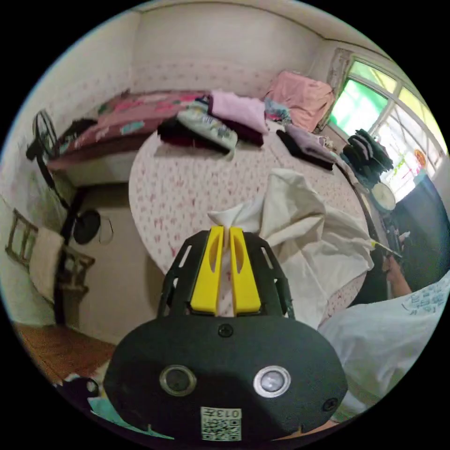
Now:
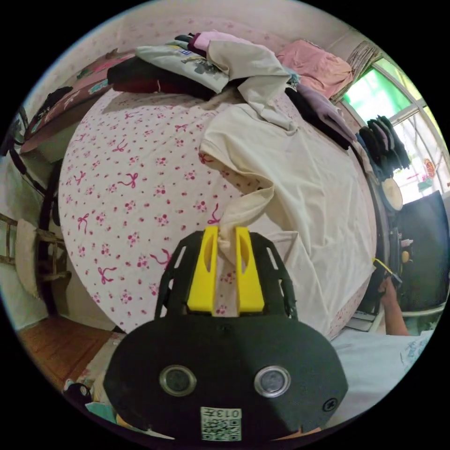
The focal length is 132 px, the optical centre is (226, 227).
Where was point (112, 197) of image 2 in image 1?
[180, 209]
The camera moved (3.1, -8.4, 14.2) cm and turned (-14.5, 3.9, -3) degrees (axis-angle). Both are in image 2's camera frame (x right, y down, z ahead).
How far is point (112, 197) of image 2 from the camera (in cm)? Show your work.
Match in image 1: (180, 209)
Lens distortion: too large to triangulate
Estimated depth: about 14.2 cm
